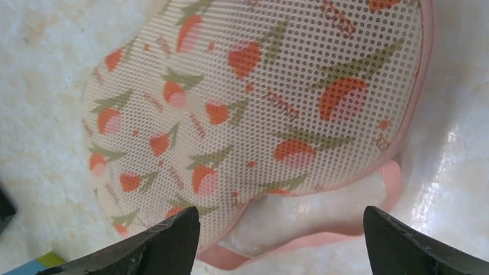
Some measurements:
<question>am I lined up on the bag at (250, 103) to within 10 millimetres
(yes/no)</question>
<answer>no</answer>
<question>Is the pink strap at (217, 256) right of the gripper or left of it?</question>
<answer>left</answer>
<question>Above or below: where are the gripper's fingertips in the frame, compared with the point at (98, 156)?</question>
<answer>below</answer>
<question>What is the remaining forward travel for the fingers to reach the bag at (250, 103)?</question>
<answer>7.1 centimetres</answer>
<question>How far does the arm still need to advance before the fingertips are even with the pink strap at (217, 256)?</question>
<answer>4.4 centimetres</answer>
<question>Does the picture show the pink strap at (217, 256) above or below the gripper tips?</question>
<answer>below</answer>
